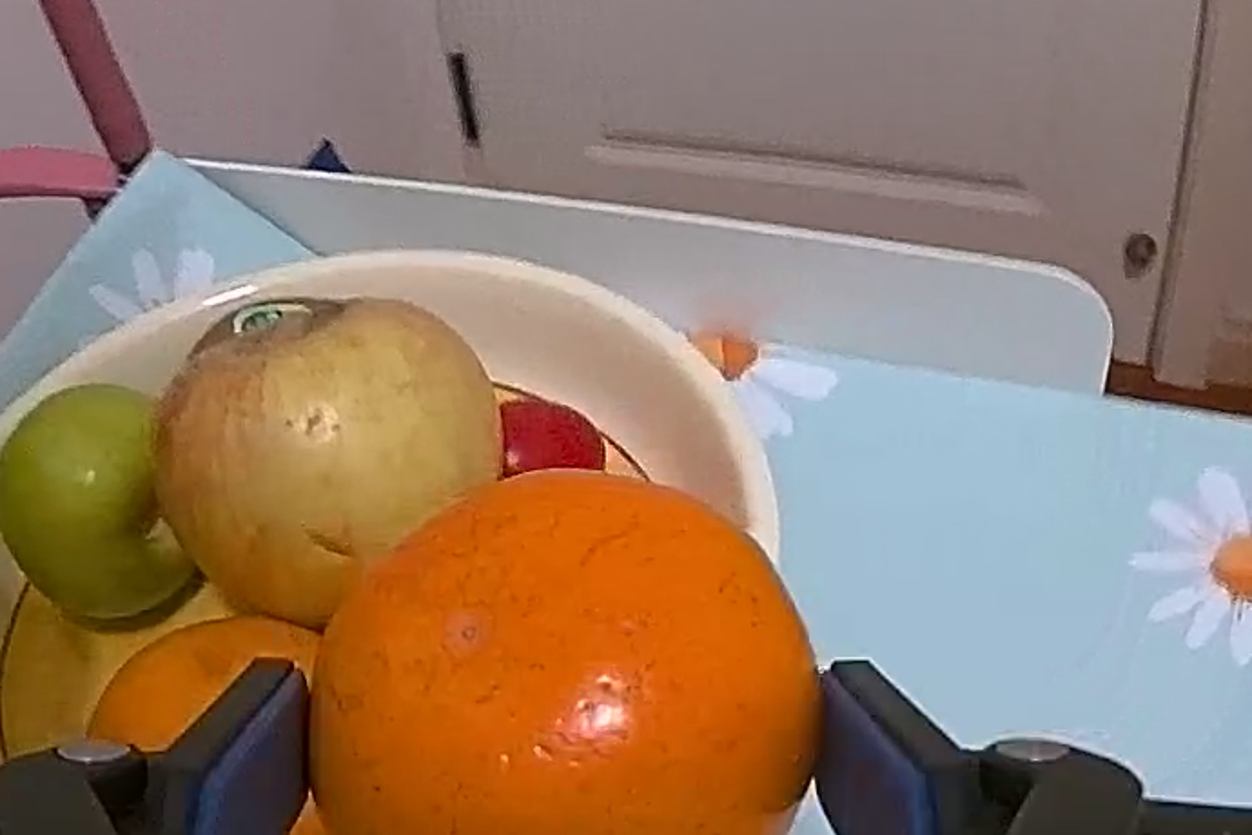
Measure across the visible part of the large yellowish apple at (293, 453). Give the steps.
Actual size ≈ 6.8 cm
Edge pixels: (182, 547), (448, 324)
Size in pixels = √((448 − 182)² + (547 − 324)²) = 347 px
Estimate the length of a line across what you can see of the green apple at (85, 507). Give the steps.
Actual size ≈ 5.4 cm
Edge pixels: (54, 393), (117, 622)
Size in pixels = √((117 − 54)² + (622 − 393)²) = 238 px
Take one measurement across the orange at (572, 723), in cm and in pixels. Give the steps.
Actual size ≈ 5.0 cm
Edge pixels: (313, 723), (817, 723)
Size in pixels = 817 − 313 = 504 px
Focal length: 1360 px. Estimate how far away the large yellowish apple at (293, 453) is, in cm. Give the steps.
Distance = focal length × actual size / size in pixels = 1360 × 6.8 / 347 = 26.7 cm
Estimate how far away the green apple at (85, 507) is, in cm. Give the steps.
Distance = focal length × actual size / size in pixels = 1360 × 5.4 / 238 = 30.9 cm
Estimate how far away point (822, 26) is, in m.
1.256
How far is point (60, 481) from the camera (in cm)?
28.2
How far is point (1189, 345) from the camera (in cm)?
133.0
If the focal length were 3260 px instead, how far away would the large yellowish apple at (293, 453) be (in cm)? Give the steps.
Distance = focal length × actual size / size in pixels = 3260 × 6.8 / 347 = 63.9 cm
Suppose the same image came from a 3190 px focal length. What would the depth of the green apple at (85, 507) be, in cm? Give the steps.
Distance = focal length × actual size / size in pixels = 3190 × 5.4 / 238 = 72.4 cm
